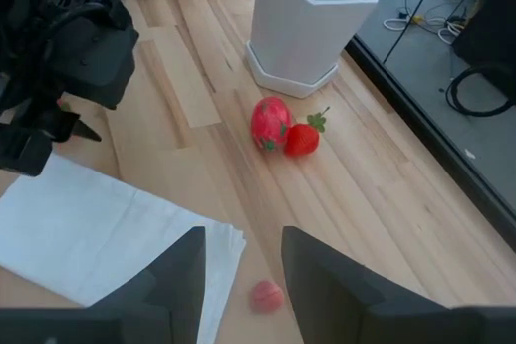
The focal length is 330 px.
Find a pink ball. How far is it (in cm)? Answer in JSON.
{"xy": [267, 297], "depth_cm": 28.0}
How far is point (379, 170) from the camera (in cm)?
39.8
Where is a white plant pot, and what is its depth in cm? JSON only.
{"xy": [303, 29], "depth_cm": 35.8}
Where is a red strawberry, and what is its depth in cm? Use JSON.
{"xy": [272, 114], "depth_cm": 36.4}
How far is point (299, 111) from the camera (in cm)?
43.5
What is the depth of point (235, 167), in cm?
37.3
